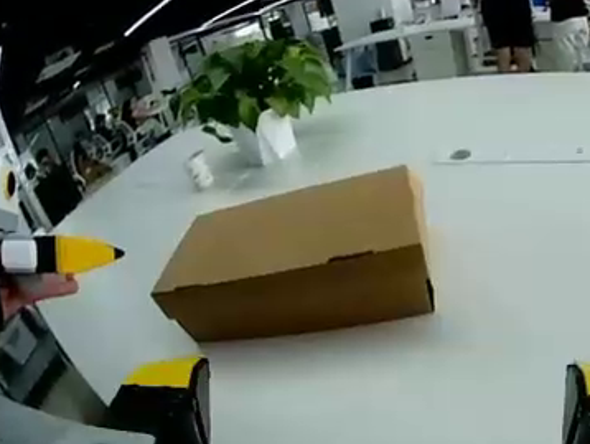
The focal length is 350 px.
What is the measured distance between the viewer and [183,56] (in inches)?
244.75

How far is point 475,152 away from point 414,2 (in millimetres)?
5619

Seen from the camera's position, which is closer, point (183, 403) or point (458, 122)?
point (183, 403)

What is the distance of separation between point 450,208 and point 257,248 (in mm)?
263

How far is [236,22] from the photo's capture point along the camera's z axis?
580.4 cm

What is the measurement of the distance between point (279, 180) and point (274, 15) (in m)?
6.161

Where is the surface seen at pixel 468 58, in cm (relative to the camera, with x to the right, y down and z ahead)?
(163.8, -162.5, 283.9)

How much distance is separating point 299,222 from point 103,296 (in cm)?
48.2

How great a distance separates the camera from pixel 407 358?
0.930ft

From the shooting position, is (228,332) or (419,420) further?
(228,332)

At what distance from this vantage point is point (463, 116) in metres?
0.690

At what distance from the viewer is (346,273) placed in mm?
298

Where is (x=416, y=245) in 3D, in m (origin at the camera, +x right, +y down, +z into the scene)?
(0.097, 0.019, 0.269)

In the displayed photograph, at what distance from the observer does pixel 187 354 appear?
1.307ft

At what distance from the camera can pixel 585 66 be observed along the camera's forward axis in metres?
1.768

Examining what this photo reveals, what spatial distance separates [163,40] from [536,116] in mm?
7066

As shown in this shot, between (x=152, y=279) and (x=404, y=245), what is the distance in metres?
0.474

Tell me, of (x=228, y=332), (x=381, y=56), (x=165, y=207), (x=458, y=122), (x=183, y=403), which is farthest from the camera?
(x=381, y=56)

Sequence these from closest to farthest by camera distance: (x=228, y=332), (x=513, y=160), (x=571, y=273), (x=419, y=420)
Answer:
(x=419, y=420), (x=571, y=273), (x=228, y=332), (x=513, y=160)

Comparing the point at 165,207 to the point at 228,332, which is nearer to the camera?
the point at 228,332

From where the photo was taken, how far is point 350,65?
13.153 feet

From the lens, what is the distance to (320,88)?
0.738 metres

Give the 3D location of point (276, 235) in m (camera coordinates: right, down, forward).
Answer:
(-0.020, 0.014, 0.364)
